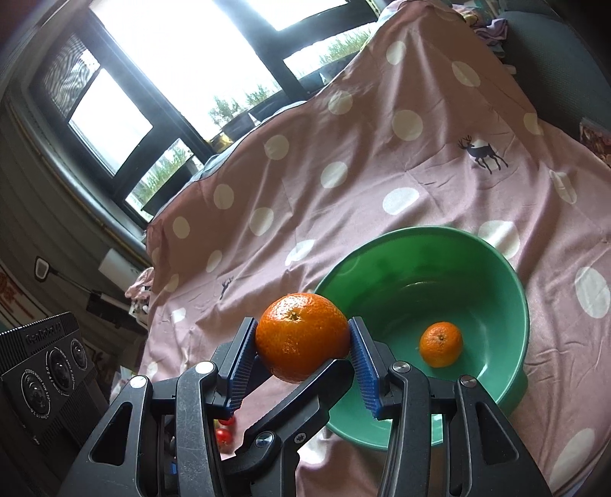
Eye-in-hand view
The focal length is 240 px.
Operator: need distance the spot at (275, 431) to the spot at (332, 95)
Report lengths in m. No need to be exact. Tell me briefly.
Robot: Around 0.63 m, point to point.
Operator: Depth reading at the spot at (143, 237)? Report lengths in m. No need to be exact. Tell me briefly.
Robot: 1.19 m, roughly.
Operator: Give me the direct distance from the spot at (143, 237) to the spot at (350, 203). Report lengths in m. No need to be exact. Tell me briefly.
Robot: Around 1.31 m, point to point.
